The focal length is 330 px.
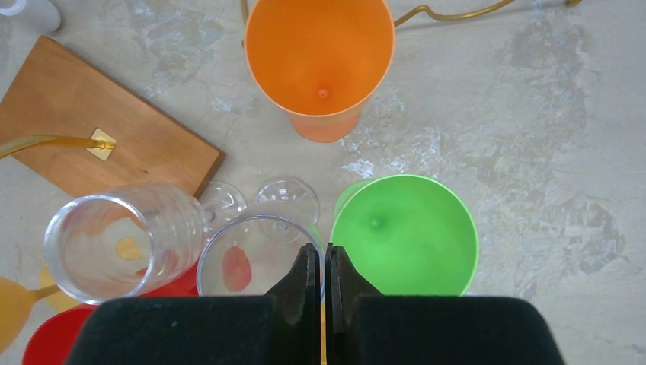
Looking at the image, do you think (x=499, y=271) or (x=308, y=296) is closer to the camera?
(x=308, y=296)

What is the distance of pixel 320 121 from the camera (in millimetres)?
194

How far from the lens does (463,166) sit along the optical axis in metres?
0.34

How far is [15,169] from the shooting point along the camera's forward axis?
1.136ft

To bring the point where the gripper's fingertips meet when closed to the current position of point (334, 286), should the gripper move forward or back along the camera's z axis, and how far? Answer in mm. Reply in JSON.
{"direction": "back", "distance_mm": 55}

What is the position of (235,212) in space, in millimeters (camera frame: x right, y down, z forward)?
(-98, 27, 347)

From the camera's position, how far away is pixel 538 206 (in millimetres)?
345

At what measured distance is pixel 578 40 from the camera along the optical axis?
34.2 cm

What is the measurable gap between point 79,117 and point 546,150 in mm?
477

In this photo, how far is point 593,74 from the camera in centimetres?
34.2

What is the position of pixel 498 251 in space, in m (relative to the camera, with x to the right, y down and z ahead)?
(0.178, 0.068, 0.345)

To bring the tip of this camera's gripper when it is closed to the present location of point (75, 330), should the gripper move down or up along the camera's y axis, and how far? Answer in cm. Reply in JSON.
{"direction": "down", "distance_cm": 5.9}

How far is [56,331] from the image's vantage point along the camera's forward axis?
18.9 centimetres

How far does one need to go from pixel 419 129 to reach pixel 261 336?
0.34m

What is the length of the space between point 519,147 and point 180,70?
14.34 inches

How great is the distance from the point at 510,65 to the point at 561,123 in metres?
0.08

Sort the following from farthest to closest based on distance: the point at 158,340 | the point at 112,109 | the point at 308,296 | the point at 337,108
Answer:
the point at 112,109 > the point at 337,108 > the point at 308,296 > the point at 158,340

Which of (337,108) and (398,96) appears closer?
(337,108)

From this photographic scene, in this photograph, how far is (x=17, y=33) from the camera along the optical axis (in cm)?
34.4

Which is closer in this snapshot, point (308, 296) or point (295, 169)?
point (308, 296)

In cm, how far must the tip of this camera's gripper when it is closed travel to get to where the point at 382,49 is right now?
12.3

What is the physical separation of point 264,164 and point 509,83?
0.27m

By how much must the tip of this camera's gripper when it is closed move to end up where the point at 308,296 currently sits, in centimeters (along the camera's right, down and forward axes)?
(-0.4, 0.2, -6.3)

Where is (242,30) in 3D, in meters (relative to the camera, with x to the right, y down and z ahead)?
(-0.090, -0.164, 0.343)

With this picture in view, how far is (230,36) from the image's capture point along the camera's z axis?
343 millimetres

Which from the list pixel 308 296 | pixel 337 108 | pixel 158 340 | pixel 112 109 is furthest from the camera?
pixel 112 109

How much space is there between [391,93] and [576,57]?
0.647 ft
